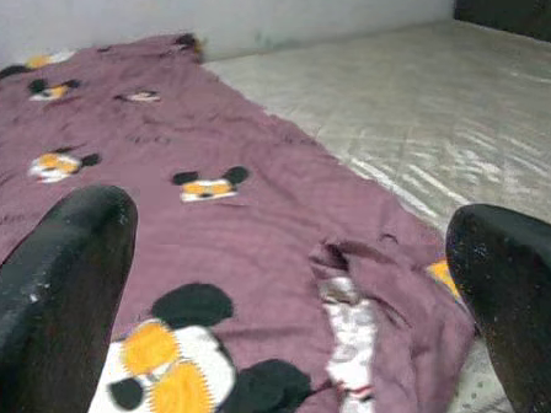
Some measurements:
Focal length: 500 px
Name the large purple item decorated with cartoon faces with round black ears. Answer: a blanket or sheet
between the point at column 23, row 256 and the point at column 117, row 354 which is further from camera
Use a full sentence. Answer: Of the point at column 23, row 256 and the point at column 117, row 354, the one with the larger depth is the point at column 117, row 354.
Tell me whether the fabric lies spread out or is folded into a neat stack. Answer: spread out, with some wrinkles
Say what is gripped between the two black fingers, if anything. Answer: nothing
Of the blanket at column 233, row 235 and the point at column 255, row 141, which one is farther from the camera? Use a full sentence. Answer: In this photo, of the point at column 255, row 141 and the blanket at column 233, row 235, the more distant one is the point at column 255, row 141.
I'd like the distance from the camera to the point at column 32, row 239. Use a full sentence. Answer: Along the camera's viewing axis, the point at column 32, row 239 is 0.075 m out.
